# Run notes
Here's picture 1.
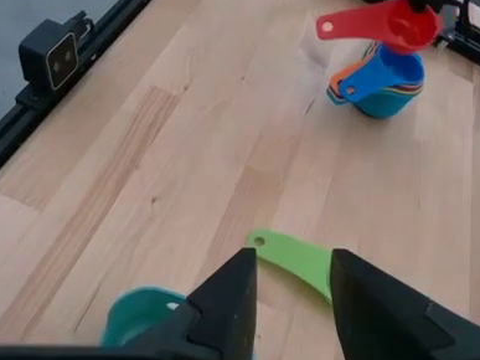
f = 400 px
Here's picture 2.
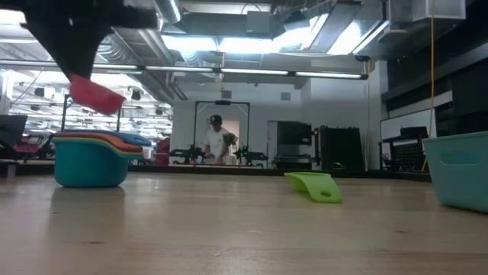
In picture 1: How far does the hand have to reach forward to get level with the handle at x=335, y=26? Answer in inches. About 15.9 inches.
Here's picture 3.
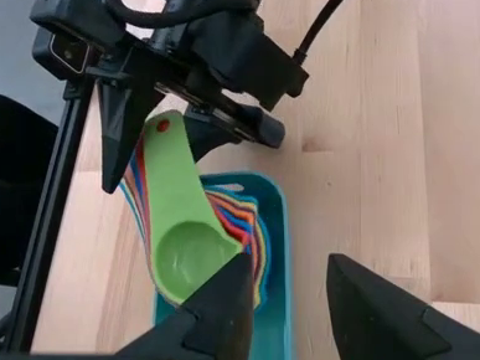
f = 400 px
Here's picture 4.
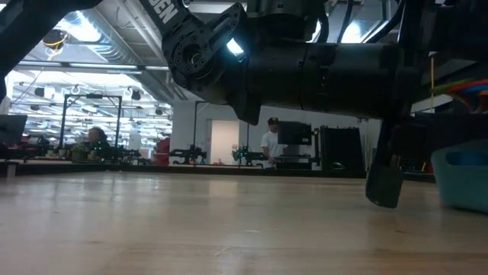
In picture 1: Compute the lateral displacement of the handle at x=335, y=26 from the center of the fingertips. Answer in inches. About 3.3 inches right.
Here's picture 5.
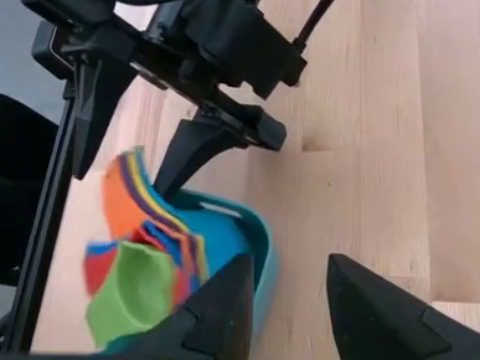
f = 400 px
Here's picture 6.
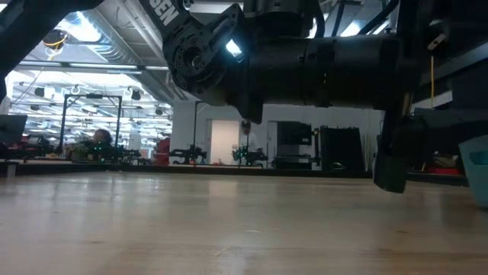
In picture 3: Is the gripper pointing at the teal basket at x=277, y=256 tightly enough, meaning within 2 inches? no
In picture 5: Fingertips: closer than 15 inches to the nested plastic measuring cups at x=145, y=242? yes
